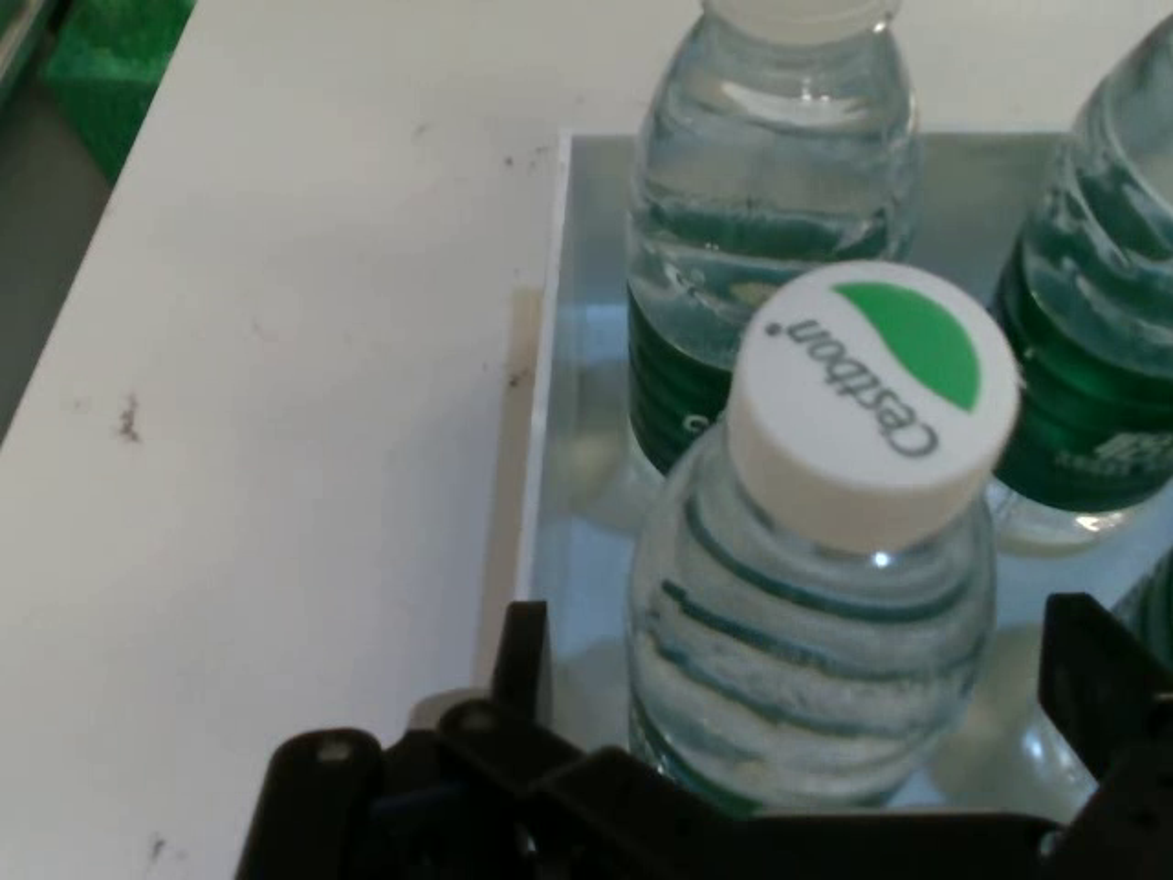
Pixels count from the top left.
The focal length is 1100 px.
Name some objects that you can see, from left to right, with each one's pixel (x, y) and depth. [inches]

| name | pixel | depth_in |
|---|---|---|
| green object | [107, 65] | 22.3 |
| white plastic tray | [585, 499] | 13.0 |
| green object | [675, 396] | 10.1 |
| clear plastic water bottle | [778, 142] | 7.7 |
| clear plastic water bottle | [811, 598] | 5.8 |
| green object | [917, 330] | 5.1 |
| clear plastic water bottle | [1084, 305] | 9.0 |
| green object | [1093, 433] | 10.0 |

